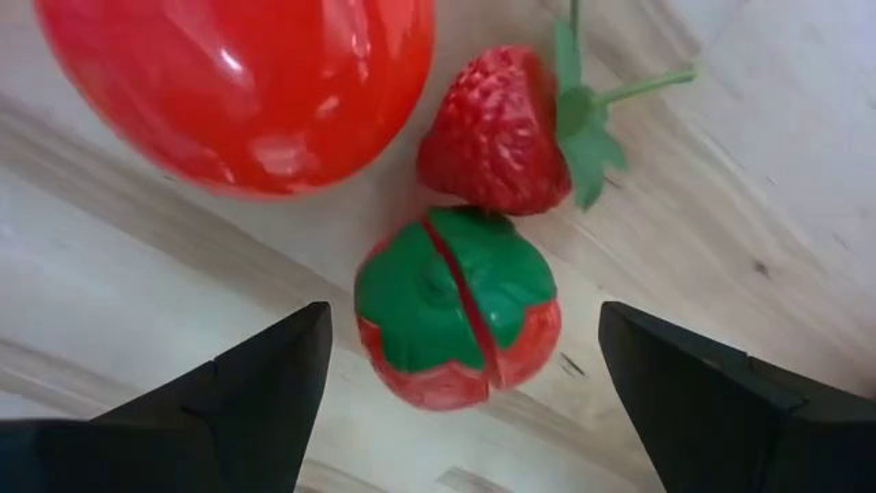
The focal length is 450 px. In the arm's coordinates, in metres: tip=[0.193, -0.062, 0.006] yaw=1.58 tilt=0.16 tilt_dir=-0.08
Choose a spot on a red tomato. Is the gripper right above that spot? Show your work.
Red tomato: at (460, 329)
Going straight down, the gripper lands at: (478, 321)
Offset right in the image ≈ -0.006 m
Offset up in the image ≈ 0.016 m
Image right, in the arm's axes = (cos(yaw), sin(yaw)) = (cos(1.58), sin(1.58)) = (-0.009, 1.000)
Image up, in the arm's axes = (-sin(yaw), cos(yaw)) = (-1.000, -0.009)
Move = offset right · image right + offset up · image up = -0.006 · (-0.009, 1.000) + 0.016 · (-1.000, -0.009) = (-0.016, -0.006) m
Target = tip + move = (0.193, -0.062) + (-0.016, -0.006) = (0.177, -0.068) m
Length of the move = √((-0.016)² + (-0.006)²) = 0.017 m
Lined up (within 0.02 m)? 0.017 < 0.02, so yes
